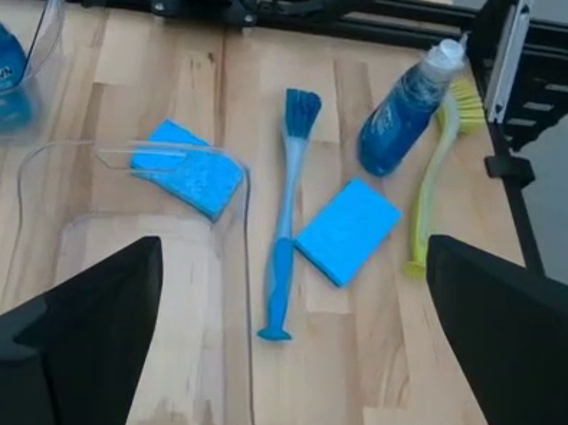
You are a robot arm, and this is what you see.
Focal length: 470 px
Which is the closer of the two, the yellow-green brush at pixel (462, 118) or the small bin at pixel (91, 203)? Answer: the small bin
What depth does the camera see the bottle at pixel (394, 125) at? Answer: 17.8 inches
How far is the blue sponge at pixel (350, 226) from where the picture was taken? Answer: 18.1 inches
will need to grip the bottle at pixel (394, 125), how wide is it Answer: 1.8 inches
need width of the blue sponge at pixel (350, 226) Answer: 2.5 inches
